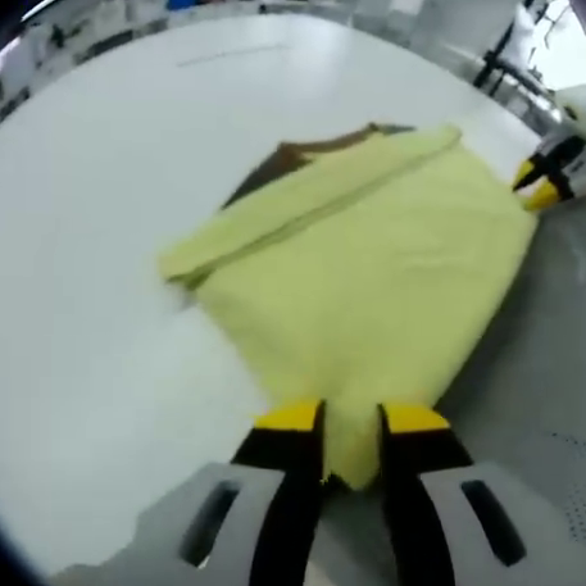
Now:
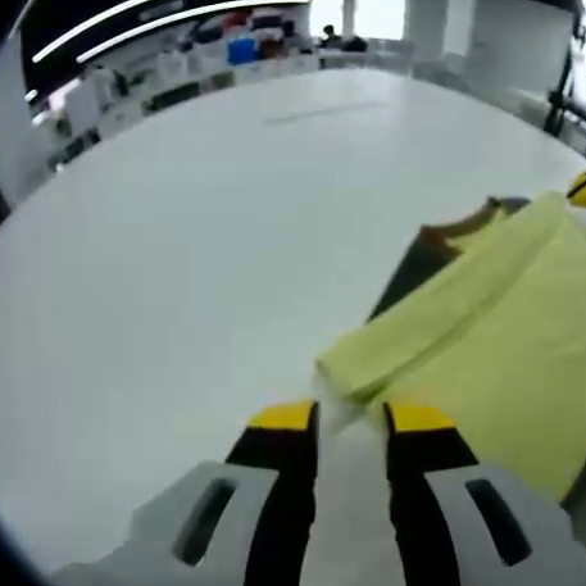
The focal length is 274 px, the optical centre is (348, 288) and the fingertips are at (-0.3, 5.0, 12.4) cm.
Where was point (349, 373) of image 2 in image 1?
[180, 261]
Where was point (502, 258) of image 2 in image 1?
[358, 170]
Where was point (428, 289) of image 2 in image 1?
[266, 191]
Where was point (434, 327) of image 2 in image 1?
[264, 223]
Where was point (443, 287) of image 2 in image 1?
[282, 191]
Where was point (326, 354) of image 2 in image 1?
[167, 251]
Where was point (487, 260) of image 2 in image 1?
[341, 171]
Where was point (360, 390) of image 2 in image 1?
[188, 276]
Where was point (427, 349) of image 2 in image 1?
[255, 241]
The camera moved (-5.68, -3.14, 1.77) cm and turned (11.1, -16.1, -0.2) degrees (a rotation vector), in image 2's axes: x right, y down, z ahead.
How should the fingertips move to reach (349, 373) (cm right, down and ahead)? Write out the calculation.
Match in image 1: (180, 261)
Lens distortion: too large to triangulate
Depth by eye ≈ 14.0 cm
Right of the camera ≈ 0.1 cm
Down from the camera ≈ 4.5 cm
From the fingertips = (right, down, depth) - fingertips = (0.1, 4.5, 14.0) - (-0.3, 5.0, 12.4) = (0.4, -0.5, 1.6) cm
Between the fingers? no
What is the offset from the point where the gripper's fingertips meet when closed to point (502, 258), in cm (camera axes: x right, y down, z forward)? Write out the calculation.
Match in image 1: (358, 170)
Lens distortion: too large to triangulate
Depth by eye ≈ 20.0 cm
Right of the camera ≈ 12.8 cm
Down from the camera ≈ -2.5 cm
From the fingertips = (right, down, depth) - fingertips = (12.8, -2.5, 20.0) - (-0.3, 5.0, 12.4) = (13.1, -7.5, 7.6) cm
Between the fingers? no
